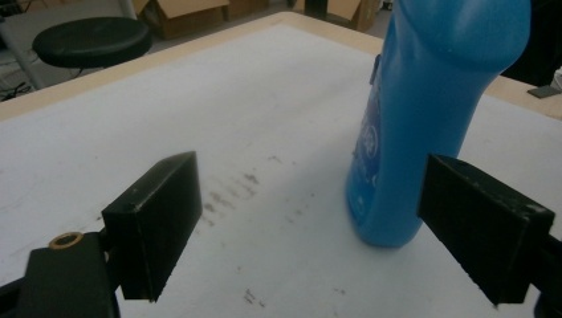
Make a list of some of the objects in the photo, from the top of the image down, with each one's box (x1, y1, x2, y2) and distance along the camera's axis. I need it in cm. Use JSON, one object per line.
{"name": "blue plastic bottle", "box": [346, 0, 530, 248], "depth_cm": 11.6}
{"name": "black round stool", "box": [33, 17, 152, 69], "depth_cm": 87.5}

